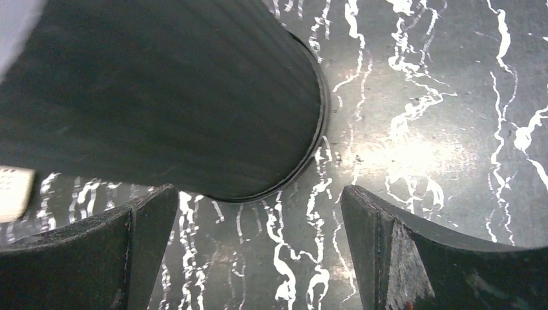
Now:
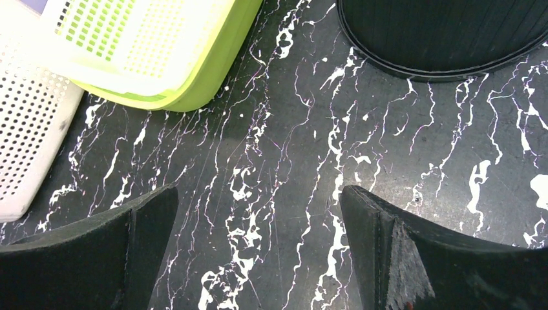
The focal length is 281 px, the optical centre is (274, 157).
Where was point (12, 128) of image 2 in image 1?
out of view
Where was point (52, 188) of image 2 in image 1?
[41, 180]
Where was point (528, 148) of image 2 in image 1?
out of view
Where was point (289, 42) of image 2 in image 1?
out of view
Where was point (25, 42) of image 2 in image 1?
out of view
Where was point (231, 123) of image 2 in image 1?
hidden
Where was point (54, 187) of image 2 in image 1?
[43, 178]
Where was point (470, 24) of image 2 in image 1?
out of view
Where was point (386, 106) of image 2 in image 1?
out of view
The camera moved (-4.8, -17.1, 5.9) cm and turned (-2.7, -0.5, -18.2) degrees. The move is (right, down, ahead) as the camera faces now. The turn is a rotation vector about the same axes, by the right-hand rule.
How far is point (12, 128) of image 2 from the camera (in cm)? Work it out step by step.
Match in image 1: out of view, so can't triangulate
Depth by eye ≈ 40.3 cm
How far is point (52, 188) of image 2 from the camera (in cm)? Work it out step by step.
Match in image 1: (41, 180)
Lens distortion: small
With the camera's turn undone = (41, 180) rotated by (2.7, 0.5, 18.2) degrees = (51, 94)
Shift in y = 94 − 188 = -94 px
Pixels from centre = 94 − 157 = -63 px
Depth = (focal length × move down − pixels from centre × move ahead) ÷ shift = (281 × (-17.1) − (-63) × 5.9) ÷ (-94) = (-4805.1 − (-371.7)) ÷ (-94) = -4433.4 ÷ (-94) = 47.2 cm
